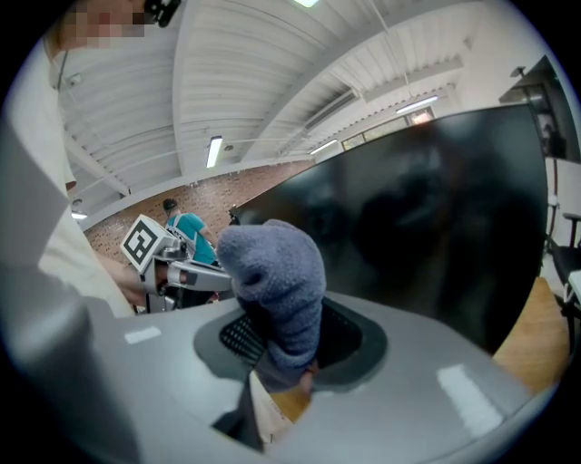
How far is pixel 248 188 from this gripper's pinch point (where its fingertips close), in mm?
4107

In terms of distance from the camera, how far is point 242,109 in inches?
71.40

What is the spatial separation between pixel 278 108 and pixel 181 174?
2808mm

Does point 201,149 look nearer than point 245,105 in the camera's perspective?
No

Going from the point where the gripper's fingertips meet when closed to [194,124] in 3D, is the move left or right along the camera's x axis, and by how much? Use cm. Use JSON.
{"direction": "left", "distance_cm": 157.3}

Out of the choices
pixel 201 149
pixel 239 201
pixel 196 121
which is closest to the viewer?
pixel 196 121

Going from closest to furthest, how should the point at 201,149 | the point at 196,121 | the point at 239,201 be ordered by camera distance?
1. the point at 196,121
2. the point at 201,149
3. the point at 239,201

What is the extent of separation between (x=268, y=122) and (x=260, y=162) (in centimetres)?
178.1

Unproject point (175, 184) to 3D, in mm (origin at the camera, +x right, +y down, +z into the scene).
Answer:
(-2905, -1091, 2764)

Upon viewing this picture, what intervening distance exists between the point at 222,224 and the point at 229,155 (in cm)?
190.6

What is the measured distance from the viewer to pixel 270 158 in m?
4.180

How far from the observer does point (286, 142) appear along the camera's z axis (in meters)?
3.740

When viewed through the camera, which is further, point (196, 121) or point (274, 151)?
point (274, 151)

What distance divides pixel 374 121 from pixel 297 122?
267.5cm

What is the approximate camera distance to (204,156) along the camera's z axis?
107.19 inches

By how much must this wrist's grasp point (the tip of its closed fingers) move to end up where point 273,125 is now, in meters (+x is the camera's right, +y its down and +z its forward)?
(-0.381, -2.379, 2.567)

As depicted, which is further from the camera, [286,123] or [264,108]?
[286,123]

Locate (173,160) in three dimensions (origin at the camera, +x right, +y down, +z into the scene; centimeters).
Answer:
(-260.9, -149.3, 231.3)

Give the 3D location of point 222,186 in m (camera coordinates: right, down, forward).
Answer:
(-1.866, -1.138, 3.449)

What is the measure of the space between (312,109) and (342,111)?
650 millimetres

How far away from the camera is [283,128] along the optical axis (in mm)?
2940

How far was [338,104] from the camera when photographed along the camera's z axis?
2.104 metres

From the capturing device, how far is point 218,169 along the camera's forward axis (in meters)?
3.298

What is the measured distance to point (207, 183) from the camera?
10.563ft

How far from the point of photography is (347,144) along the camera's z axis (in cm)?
452.5

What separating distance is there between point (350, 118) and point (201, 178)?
459.0 cm
